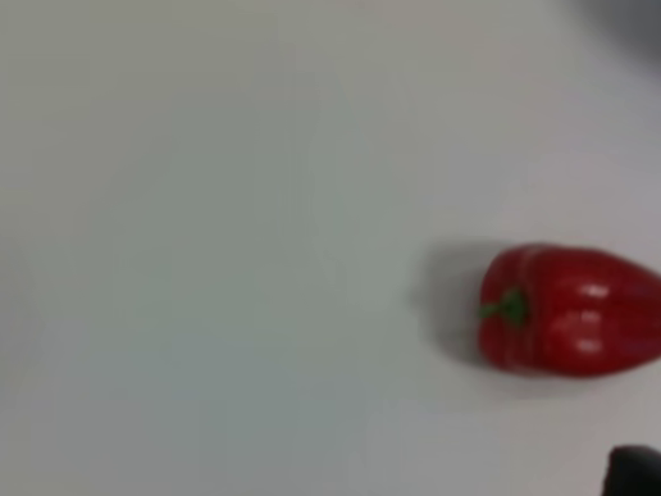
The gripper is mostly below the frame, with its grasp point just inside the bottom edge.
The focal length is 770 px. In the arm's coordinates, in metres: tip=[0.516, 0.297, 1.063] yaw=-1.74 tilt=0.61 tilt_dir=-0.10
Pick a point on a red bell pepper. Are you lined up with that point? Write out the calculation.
Red bell pepper: at (568, 312)
Where the gripper would land, going straight down: (295, 471)
Gap right in the image ~ 0.135 m
Gap up in the image ~ 0.077 m
Image right, in the arm's axes = (cos(yaw), sin(yaw)) = (cos(-1.74), sin(-1.74)) = (-0.168, -0.986)
Image up, in the arm's axes = (-sin(yaw), cos(yaw)) = (0.986, -0.168)
Move = gap right * image right + gap up * image up = 0.135 * (-0.168, -0.986) + 0.077 * (0.986, -0.168) = (0.053, -0.146) m
Target = tip + move = (0.516, 0.297) + (0.053, -0.146) = (0.569, 0.151) m
Length of the move = sqrt(0.053**2 + (-0.146)**2) = 0.155 m
Lined up (within 0.02 m)? 0.155 >= 0.02, so no
